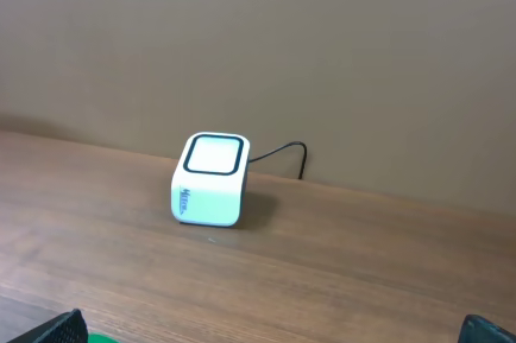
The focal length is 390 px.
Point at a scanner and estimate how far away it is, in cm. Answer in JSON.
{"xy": [213, 179], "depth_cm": 48.5}
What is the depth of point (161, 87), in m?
0.655
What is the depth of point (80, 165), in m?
0.646
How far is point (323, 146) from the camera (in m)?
0.617
